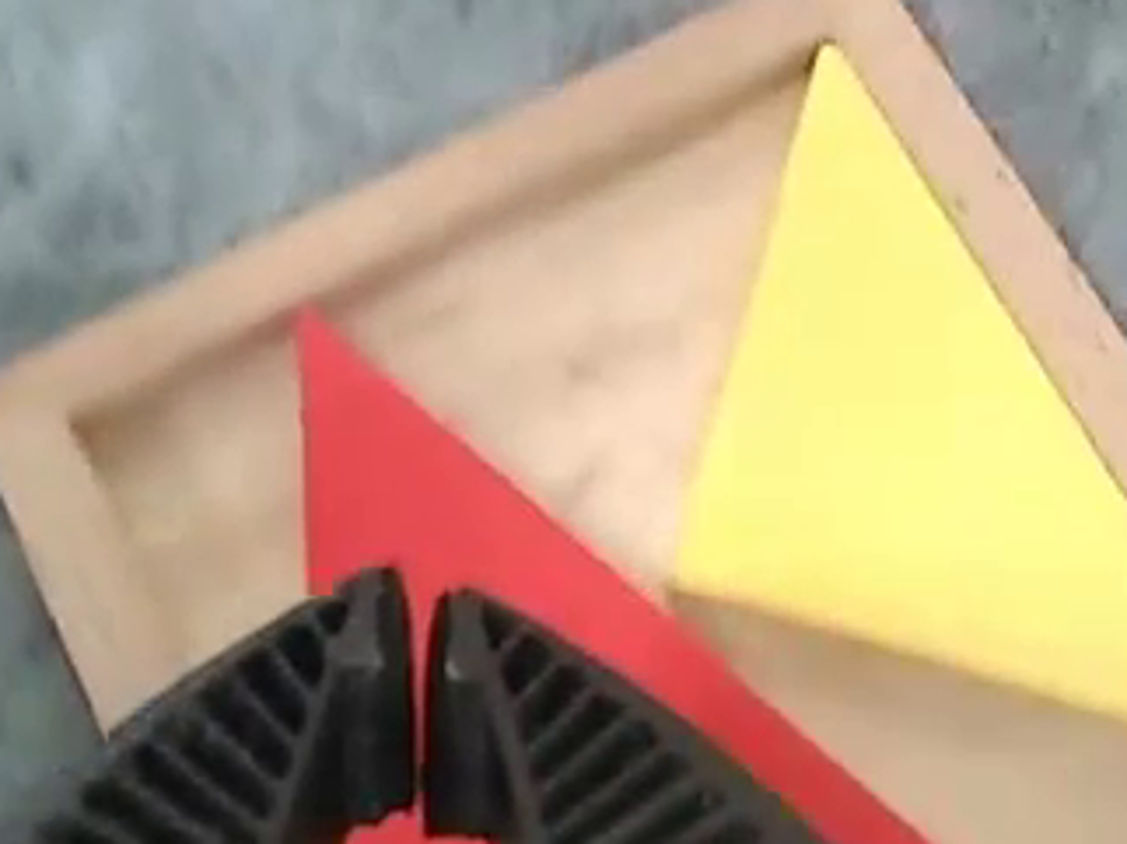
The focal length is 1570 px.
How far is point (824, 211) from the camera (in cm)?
18.8
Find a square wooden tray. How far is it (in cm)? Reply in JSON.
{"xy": [50, 450], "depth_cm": 18.4}
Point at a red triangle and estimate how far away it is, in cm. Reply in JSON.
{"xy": [404, 471], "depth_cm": 18.3}
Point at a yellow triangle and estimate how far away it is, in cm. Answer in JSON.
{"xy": [922, 450], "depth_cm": 18.0}
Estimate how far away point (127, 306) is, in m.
0.190
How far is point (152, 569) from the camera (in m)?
0.185
